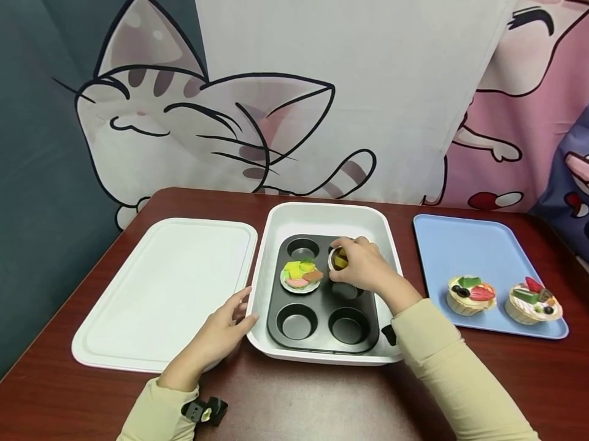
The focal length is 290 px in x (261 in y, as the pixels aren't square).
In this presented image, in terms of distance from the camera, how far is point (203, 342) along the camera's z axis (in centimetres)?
36.0

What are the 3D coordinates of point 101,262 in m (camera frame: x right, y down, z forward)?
(-0.390, 0.095, 0.580)

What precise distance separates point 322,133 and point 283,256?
308mm

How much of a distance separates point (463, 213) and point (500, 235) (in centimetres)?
12.0

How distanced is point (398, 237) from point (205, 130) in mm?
521

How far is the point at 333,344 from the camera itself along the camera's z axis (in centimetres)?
44.3

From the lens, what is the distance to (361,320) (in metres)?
0.483

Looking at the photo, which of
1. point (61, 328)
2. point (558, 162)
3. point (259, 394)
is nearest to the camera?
point (259, 394)

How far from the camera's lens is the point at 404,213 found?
737 mm

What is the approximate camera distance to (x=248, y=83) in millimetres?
563

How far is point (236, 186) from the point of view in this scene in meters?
0.765

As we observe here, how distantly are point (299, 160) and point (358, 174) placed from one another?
147 millimetres

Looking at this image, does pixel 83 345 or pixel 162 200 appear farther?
pixel 162 200

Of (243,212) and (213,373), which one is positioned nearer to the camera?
(213,373)

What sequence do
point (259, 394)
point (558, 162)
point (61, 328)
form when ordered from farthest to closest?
point (558, 162), point (61, 328), point (259, 394)

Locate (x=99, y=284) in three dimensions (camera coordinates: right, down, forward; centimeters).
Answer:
(-36.2, 13.2, 53.2)

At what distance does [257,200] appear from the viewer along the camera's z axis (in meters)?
0.767

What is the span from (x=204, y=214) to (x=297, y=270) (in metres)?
0.332

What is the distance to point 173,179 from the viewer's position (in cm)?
75.7

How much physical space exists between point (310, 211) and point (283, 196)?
0.564ft

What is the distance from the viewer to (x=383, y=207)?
2.513 ft

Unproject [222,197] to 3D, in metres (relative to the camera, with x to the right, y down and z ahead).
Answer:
(-0.194, -0.068, 0.768)
